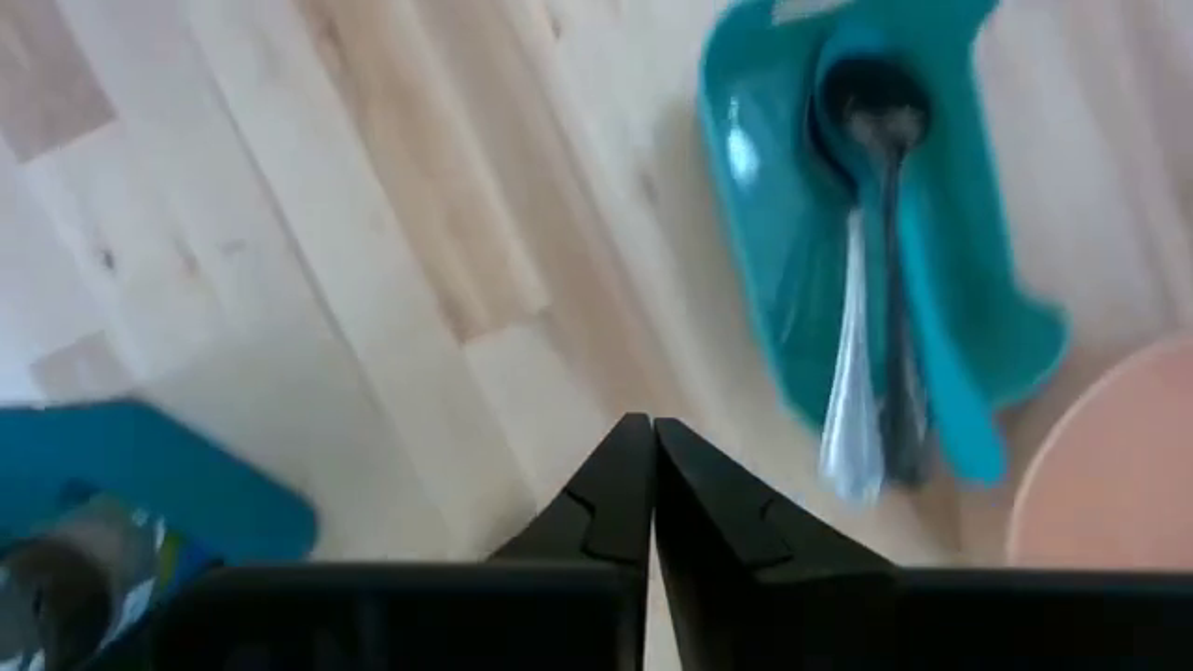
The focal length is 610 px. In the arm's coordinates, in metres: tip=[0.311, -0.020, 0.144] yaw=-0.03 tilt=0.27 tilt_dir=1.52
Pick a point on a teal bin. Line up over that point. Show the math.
Teal bin: pixel (785, 205)
Going straight down, the gripper lands at: (618, 347)
Offset right in the picture: about 0.069 m
Offset up in the picture: about 0.061 m
Picture right, in the arm's axes = (cos(yaw), sin(yaw)) = (cos(-0.03), sin(-0.03)) = (1.000, -0.030)
Picture up, in the arm's axes = (-sin(yaw), cos(yaw)) = (0.030, 1.000)
Move = offset right * picture right + offset up * picture up = 0.069 * (1.000, -0.030) + 0.061 * (0.030, 1.000) = (0.071, 0.059) m
New position = tip + move = (0.311, -0.020) + (0.071, 0.059) = (0.382, 0.039) m
Distance to move = sqrt(0.071^2 + 0.059^2) = 0.092 m
Lined up before the move (within 0.02 m)? 0.092 >= 0.02, so no
